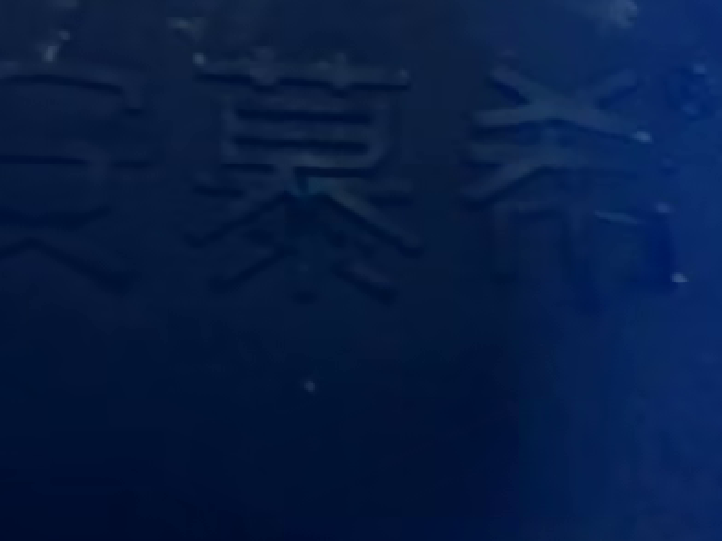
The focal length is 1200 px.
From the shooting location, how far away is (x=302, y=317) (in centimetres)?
6.8

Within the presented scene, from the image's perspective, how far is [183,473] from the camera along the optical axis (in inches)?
2.54

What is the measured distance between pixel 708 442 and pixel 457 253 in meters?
0.016

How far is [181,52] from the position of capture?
0.233 feet

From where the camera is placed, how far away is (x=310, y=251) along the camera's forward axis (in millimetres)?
70

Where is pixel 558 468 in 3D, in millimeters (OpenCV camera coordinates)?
(10, 10, 70)

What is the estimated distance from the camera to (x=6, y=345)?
0.210 feet

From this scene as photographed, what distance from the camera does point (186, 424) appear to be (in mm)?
65

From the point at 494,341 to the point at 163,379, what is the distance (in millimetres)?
18

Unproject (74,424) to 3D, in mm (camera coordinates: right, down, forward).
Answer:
(-15, 8, 64)

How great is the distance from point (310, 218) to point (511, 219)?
1.1cm

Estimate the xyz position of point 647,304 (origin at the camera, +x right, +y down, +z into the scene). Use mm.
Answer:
(15, 2, 73)

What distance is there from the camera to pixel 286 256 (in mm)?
69

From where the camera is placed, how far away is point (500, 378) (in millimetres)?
70

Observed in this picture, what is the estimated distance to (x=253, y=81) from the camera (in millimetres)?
72
